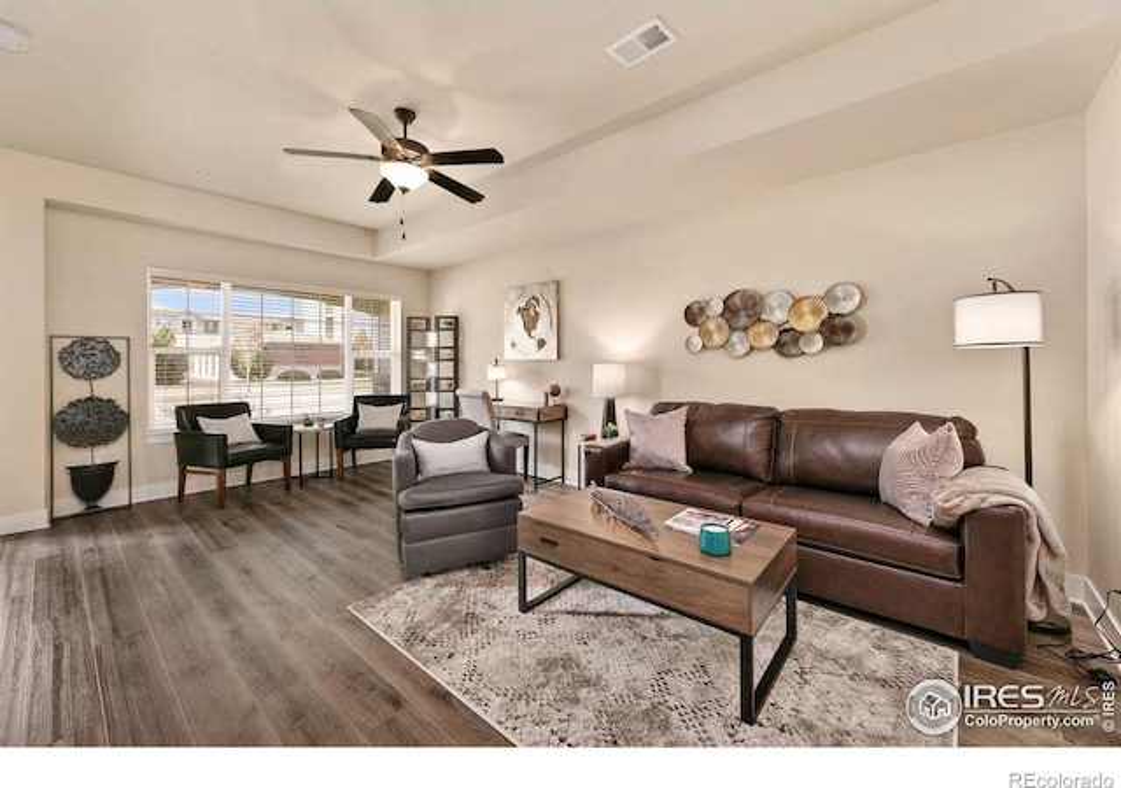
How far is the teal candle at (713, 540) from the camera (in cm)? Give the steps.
Edge pixels: (715, 522), (715, 557)
Actual size ≈ 13.6 cm
Size in pixels = 557 − 522 = 35 px
Focal length ≈ 470 px
Distance from the camera = focal length × actual size / size in pixels = 470 × 13.6 / 35 = 182.6 cm
